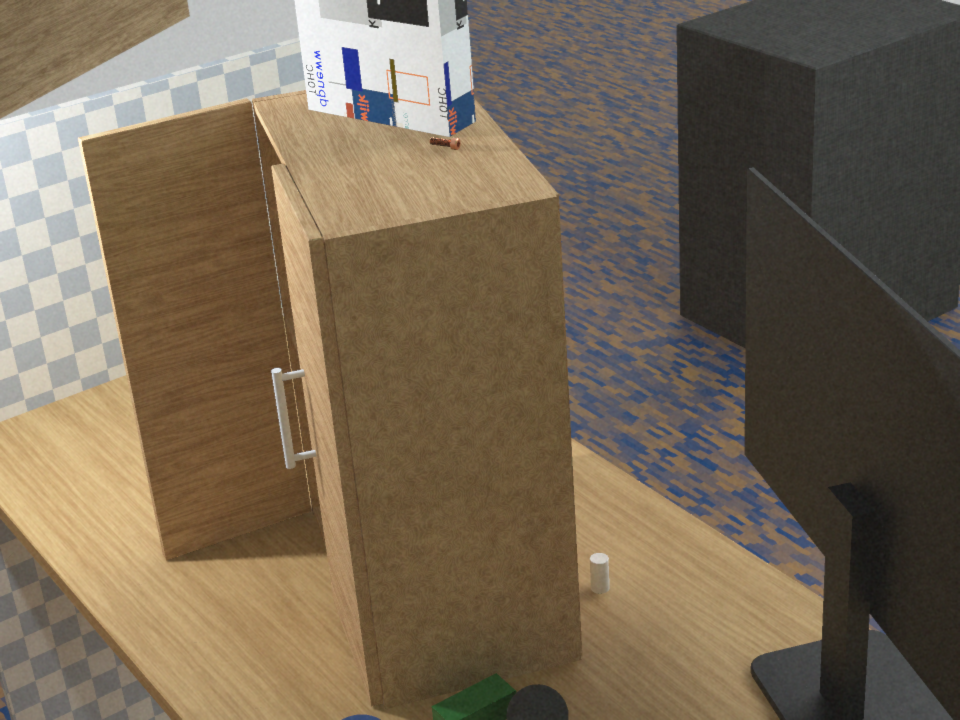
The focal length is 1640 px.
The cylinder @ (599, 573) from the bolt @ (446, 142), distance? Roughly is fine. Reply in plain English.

Around 0.6 m.

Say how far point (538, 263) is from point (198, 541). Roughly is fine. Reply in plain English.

Straight line: 0.7 m.

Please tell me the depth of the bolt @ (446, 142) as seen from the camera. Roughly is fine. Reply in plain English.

1.7 m, roughly.

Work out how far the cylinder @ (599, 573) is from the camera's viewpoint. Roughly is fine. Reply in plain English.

Estimated at 2.0 m.

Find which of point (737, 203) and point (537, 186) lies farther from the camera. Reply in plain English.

Point (737, 203) is farther.

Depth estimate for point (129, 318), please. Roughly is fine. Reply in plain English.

It's 1.9 m away.

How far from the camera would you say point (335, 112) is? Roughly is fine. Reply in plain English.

About 1.8 m.

